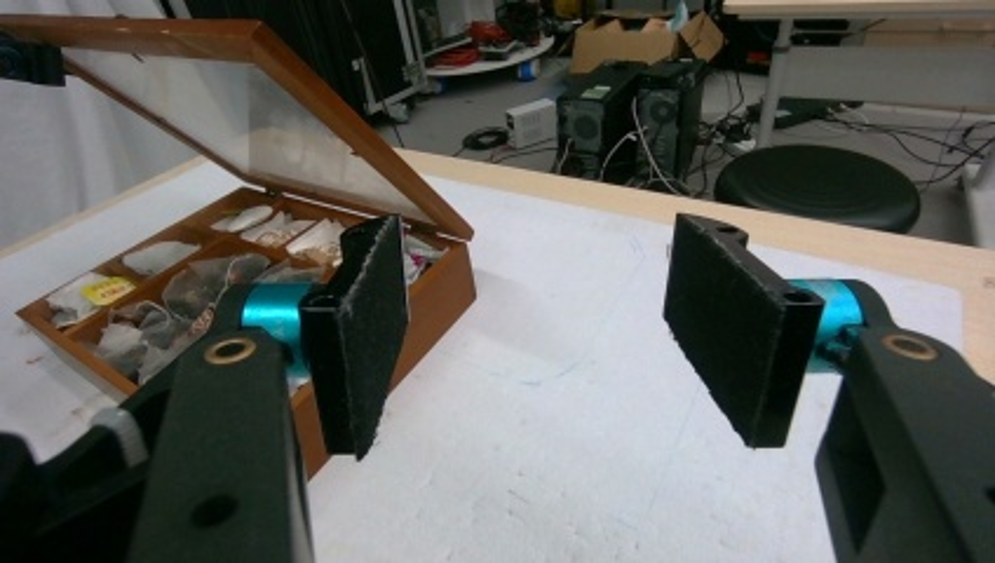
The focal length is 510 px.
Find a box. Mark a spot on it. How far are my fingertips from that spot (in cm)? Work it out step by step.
Where the fingertips would meet: at (538, 310), depth ≈ 11.2 cm
Box: at (627, 36), depth ≈ 235.2 cm
Ahead = object depth − fingertip depth = 235.2 − 11.2 = 224.0 cm
Right of the fingertips ≈ 59.4 cm
Down from the fingertips ≈ -113.8 cm
Distance = √(ahead² + right² + down²) = √(224.0² + 59.4² + (-113.8)²) = 258.2 cm
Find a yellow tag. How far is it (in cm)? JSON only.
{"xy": [111, 287], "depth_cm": 36.9}
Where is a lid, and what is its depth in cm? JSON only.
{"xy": [210, 76], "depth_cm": 25.3}
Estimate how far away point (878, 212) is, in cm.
79.5
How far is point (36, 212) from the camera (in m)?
1.459
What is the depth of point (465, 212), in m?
0.491
